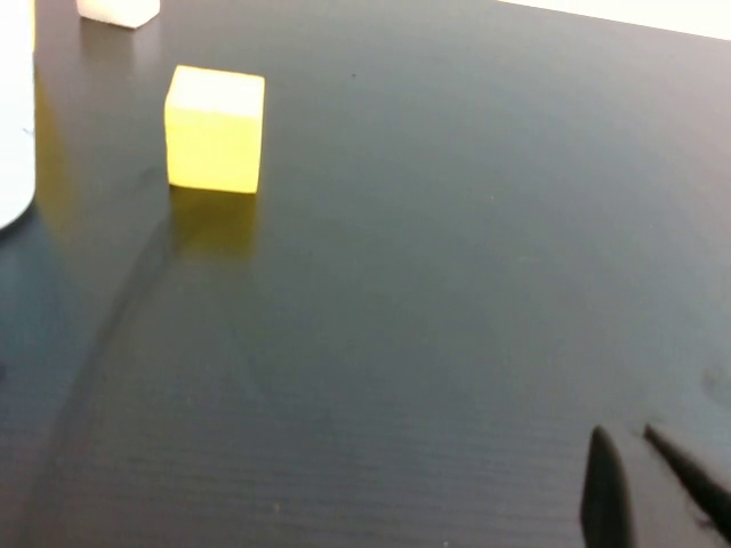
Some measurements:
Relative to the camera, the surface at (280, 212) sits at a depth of 25.1 centimetres.
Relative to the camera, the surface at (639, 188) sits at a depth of 29.9 centimetres.
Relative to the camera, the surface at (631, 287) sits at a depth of 24.8 centimetres.
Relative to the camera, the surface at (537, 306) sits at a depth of 23.3 centimetres.
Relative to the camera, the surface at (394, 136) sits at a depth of 30.3 centimetres.
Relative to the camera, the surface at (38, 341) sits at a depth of 19.3 centimetres.
